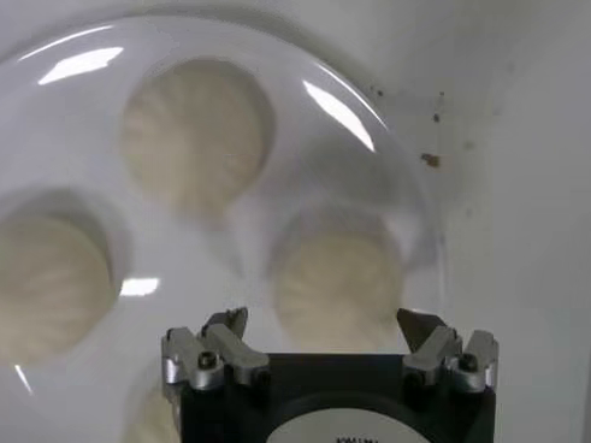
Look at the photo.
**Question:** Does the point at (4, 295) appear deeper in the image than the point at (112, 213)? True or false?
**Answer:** false

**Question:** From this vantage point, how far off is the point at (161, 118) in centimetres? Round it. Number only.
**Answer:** 23

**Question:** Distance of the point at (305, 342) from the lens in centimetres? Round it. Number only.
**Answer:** 26

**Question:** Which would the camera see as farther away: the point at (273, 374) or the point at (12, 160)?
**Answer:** point at (12, 160)

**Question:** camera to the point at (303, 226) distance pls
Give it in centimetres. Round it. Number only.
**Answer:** 26

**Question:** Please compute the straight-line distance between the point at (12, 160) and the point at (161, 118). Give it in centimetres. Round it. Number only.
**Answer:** 8

